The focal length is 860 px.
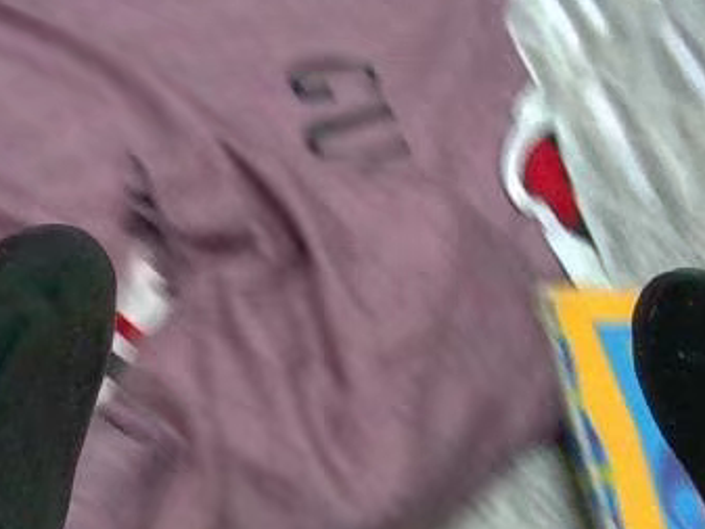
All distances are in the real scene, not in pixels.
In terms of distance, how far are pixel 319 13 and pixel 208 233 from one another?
0.677 feet

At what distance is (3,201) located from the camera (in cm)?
31.1

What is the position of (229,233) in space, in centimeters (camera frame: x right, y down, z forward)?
(-4.1, -1.0, 27.7)

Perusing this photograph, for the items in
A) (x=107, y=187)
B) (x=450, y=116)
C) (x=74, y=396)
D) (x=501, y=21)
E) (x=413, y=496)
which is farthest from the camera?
(x=501, y=21)

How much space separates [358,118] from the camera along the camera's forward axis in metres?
0.39

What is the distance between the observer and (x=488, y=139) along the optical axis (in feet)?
1.26

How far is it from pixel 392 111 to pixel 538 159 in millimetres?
70

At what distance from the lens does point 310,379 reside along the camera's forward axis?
0.24 meters

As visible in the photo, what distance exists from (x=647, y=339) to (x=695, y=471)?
0.65 inches

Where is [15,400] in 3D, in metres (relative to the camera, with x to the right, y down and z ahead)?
(-0.029, 0.012, 0.072)

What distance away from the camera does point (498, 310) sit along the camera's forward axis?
284 millimetres

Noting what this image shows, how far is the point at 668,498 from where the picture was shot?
0.937 ft

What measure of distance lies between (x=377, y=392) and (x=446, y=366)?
2.7 cm

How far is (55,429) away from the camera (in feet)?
0.28

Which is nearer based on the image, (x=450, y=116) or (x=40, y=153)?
(x=40, y=153)

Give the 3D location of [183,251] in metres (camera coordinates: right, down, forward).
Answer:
(-0.056, -0.004, 0.277)

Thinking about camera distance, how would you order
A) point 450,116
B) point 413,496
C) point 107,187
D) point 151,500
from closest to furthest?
1. point 151,500
2. point 413,496
3. point 107,187
4. point 450,116

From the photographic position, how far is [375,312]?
254mm

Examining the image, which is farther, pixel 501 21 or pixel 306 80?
pixel 501 21

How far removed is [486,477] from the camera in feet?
0.92

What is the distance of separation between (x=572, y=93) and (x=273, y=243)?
0.25 metres

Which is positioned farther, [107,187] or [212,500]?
[107,187]

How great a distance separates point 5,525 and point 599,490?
243 mm
